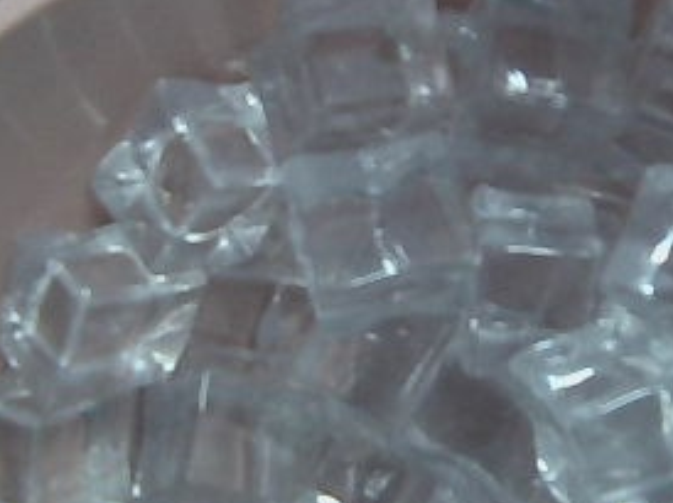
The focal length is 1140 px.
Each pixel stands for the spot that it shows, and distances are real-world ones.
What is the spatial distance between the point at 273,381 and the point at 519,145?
0.174ft

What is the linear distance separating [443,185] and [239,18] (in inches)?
1.53

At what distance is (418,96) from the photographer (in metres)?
0.157

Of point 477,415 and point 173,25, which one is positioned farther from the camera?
point 477,415

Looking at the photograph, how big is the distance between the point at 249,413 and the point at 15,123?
61 mm

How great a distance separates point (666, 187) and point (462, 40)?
0.113ft

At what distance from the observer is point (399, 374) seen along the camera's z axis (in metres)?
0.173

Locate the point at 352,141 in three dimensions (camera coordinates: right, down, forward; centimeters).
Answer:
(0.2, -1.6, 16.2)

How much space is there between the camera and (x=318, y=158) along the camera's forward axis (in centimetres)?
16.3

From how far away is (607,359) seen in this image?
158mm

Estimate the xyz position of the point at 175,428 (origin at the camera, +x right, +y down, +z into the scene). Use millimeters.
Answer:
(-25, 27, 181)

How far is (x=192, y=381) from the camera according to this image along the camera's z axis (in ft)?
0.586

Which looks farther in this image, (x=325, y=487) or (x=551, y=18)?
(x=325, y=487)

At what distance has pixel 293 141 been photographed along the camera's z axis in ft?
0.533

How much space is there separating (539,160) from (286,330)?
0.155 ft

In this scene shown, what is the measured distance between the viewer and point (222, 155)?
0.164 metres

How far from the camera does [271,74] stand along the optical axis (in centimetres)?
15.6

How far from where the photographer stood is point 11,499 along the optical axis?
181 mm

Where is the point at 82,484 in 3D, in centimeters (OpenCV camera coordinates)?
(-3.9, 3.6, 18.2)

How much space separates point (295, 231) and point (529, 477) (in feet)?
0.166

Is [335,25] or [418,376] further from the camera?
[418,376]
